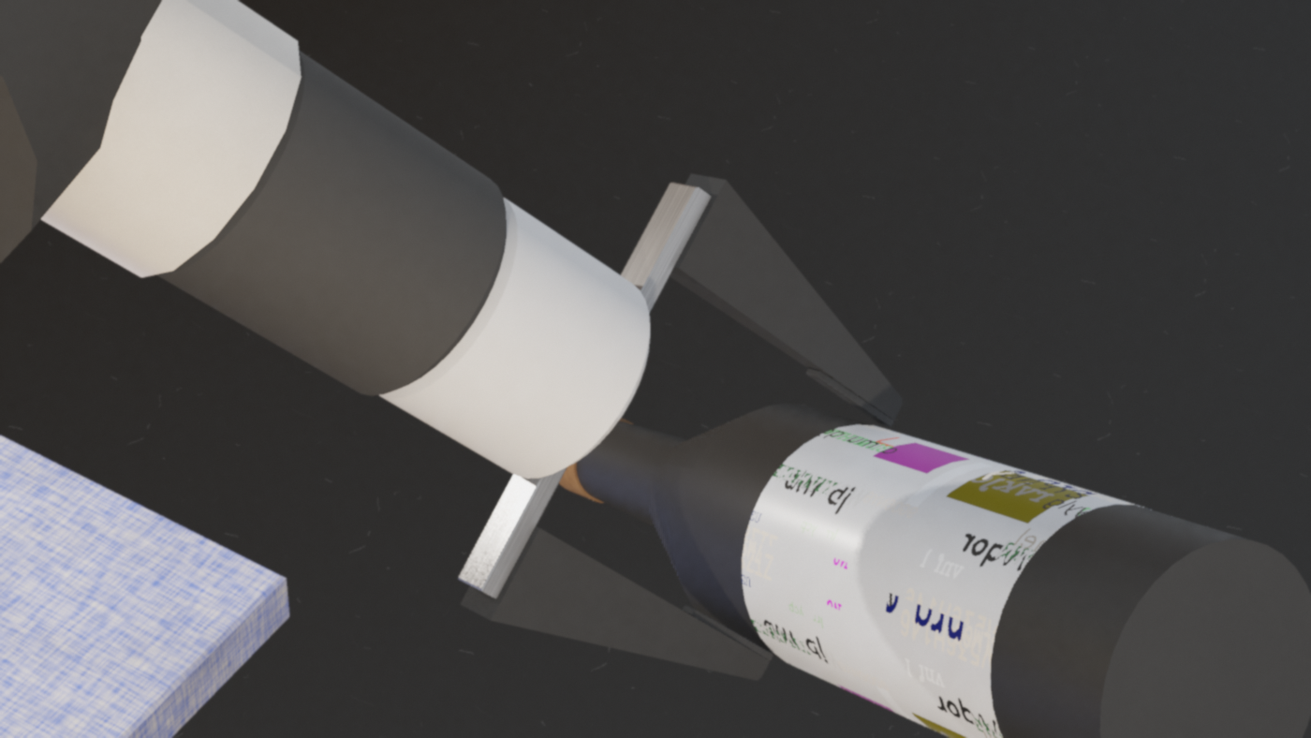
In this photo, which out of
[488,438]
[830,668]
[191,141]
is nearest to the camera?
[191,141]

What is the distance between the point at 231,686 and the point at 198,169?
5.097ft

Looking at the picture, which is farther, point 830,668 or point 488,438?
point 830,668

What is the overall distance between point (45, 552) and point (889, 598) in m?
0.566

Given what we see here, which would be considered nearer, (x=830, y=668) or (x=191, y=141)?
(x=191, y=141)

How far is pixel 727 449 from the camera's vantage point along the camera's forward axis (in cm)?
71.6

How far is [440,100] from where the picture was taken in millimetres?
2690

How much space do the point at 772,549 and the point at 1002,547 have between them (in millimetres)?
88

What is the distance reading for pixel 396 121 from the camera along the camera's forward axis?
1.946ft

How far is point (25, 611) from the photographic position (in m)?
1.059

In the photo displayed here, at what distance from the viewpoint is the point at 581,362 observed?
2.015 feet

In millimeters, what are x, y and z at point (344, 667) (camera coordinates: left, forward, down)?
(270, 2066, 259)

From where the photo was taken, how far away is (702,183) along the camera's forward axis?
0.664 metres

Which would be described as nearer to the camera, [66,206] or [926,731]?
[66,206]

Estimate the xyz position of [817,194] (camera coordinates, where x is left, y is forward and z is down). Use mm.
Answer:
(-177, 2591, -190)

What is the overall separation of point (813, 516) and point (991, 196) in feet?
6.471

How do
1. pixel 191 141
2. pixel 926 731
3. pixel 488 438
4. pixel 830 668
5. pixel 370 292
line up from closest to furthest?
pixel 191 141 → pixel 370 292 → pixel 488 438 → pixel 830 668 → pixel 926 731

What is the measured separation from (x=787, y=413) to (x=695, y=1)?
86.11 inches

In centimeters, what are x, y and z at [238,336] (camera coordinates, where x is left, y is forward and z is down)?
(41.7, 237.9, -3.2)

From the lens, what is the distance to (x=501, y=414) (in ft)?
2.012

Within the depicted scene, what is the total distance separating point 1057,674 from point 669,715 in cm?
148.0

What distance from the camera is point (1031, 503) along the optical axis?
622 millimetres

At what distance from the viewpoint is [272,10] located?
2809 mm
